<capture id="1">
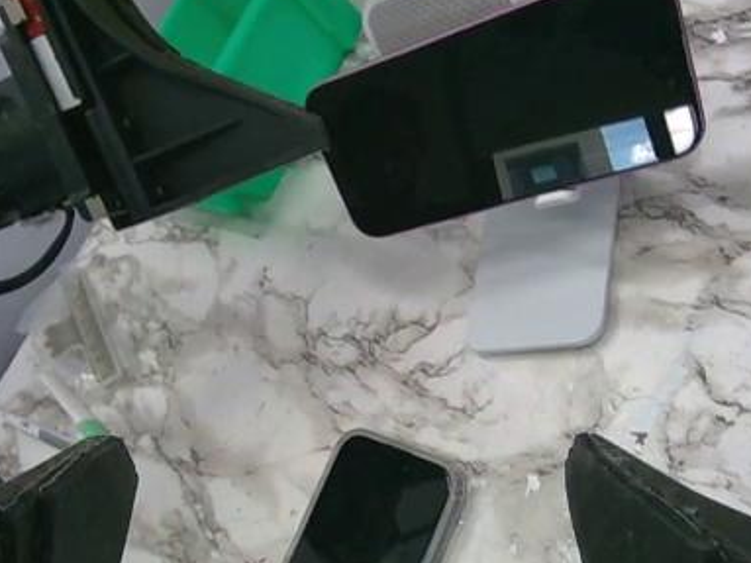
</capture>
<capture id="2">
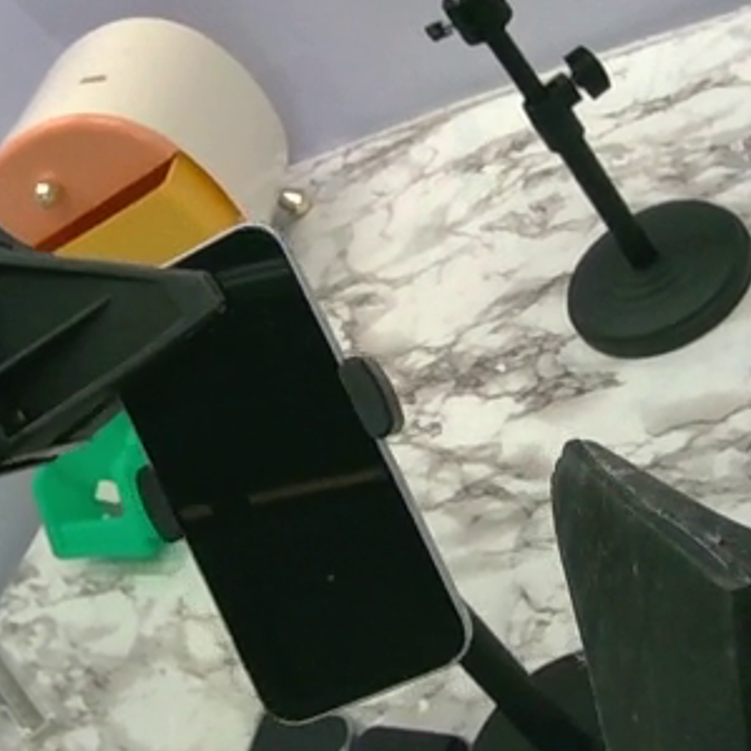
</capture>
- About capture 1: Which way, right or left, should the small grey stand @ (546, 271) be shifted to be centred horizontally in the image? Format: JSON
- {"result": "left"}
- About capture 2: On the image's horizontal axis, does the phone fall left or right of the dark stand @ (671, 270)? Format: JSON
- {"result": "left"}
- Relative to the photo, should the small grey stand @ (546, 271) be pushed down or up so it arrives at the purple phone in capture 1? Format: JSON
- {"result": "up"}
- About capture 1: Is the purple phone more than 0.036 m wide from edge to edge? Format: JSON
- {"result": true}
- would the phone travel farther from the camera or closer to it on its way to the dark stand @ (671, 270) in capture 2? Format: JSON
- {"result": "farther"}
